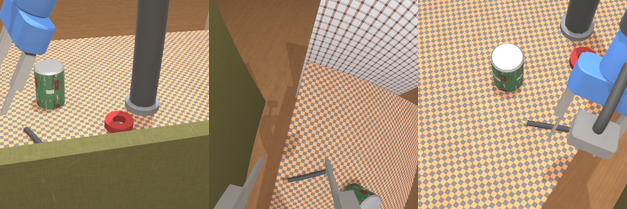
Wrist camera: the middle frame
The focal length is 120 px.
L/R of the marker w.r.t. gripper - Right.
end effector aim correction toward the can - Right by 16.2 cm and down by 16.0 cm.
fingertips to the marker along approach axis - 12.6 cm.
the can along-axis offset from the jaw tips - 4.6 cm.
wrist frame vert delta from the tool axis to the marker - Down by 14.1 cm.
